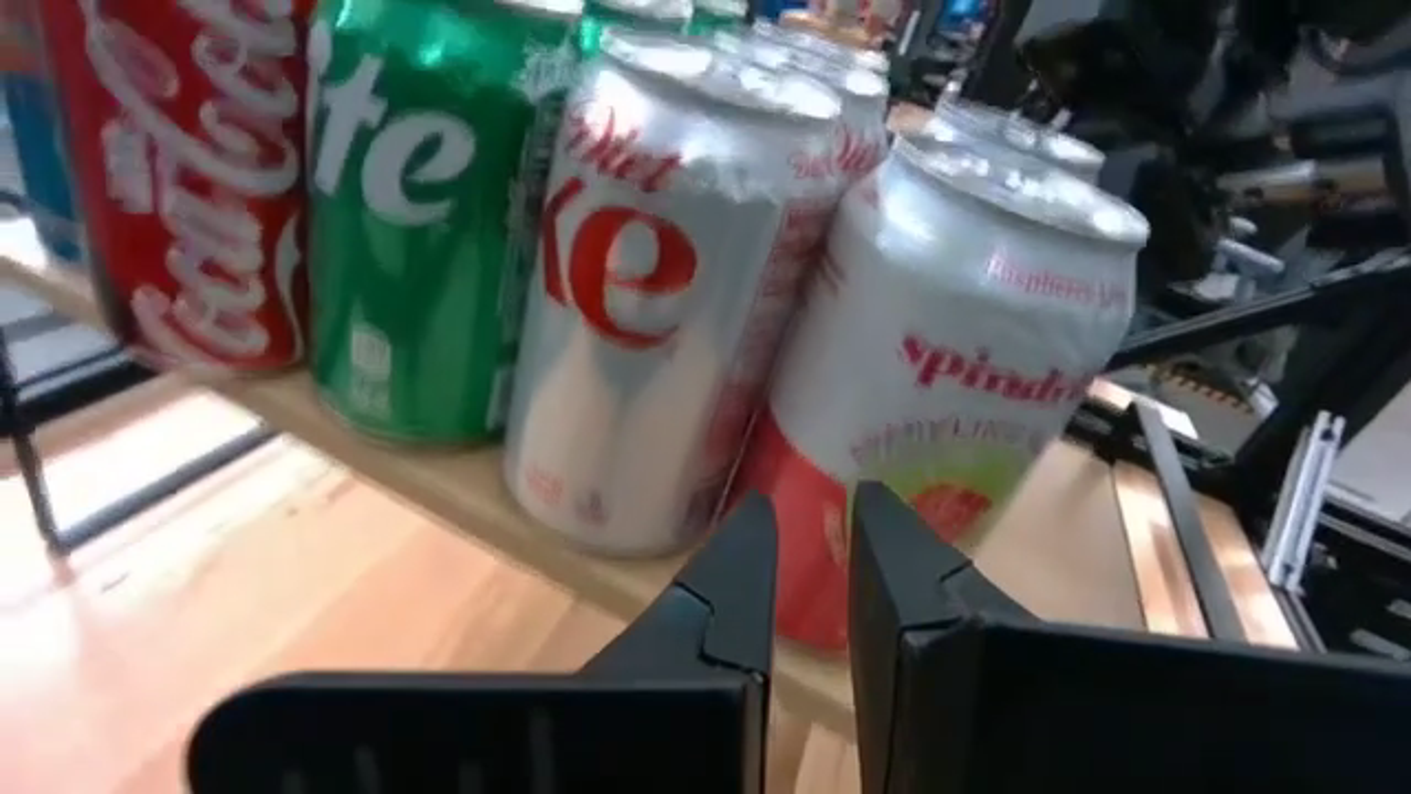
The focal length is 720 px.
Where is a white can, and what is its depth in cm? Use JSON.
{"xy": [953, 342], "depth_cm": 13.4}
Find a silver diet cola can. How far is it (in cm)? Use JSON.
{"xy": [693, 177], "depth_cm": 13.6}
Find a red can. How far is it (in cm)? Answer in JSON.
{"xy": [179, 73], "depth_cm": 15.8}
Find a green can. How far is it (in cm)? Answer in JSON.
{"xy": [433, 69], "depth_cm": 14.7}
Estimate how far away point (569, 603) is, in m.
0.361
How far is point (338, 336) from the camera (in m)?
0.183
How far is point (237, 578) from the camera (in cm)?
31.9
